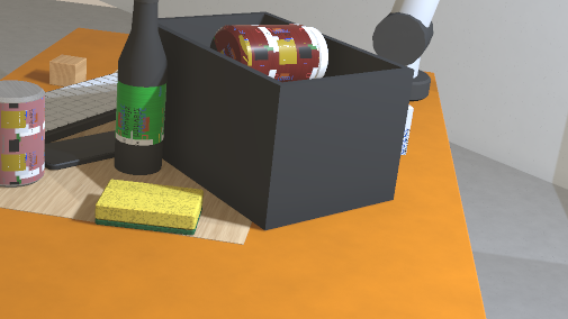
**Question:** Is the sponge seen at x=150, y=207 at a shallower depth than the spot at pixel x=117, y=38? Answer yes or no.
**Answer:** yes

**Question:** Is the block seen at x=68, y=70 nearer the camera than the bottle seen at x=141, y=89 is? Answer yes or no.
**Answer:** no

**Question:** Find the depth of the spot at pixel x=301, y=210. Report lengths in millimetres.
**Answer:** The spot at pixel x=301, y=210 sits about 1008 mm away.

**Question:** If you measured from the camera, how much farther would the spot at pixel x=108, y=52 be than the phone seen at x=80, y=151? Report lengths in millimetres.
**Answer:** About 476 mm.

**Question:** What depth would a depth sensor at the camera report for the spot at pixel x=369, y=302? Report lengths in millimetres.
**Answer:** Close to 862 mm.

